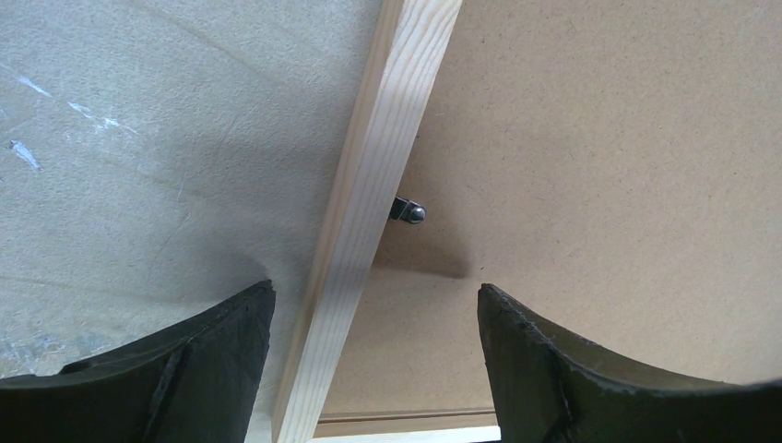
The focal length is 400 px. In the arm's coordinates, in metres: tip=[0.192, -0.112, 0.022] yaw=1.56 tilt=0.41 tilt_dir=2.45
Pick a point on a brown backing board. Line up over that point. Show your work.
Brown backing board: pixel (593, 174)
Spot straight below the gripper: (372, 280)
Gap right in the picture ≈ 0.089 m
Gap up in the picture ≈ 0.035 m
Picture right, in the arm's axes = (cos(yaw), sin(yaw)) = (cos(1.56), sin(1.56)) = (0.011, 1.000)
Picture up, in the arm's axes = (-sin(yaw), cos(yaw)) = (-1.000, 0.011)
Move = gap right · picture right + gap up · picture up = 0.089 · (0.011, 1.000) + 0.035 · (-1.000, 0.011) = (-0.034, 0.089) m
New position = tip + move = (0.192, -0.112) + (-0.034, 0.089) = (0.158, -0.023) m
Distance to move = √((-0.034)² + 0.089²) = 0.095 m
Lined up before moving (within 0.02 m)? 0.095 ≥ 0.02, so no
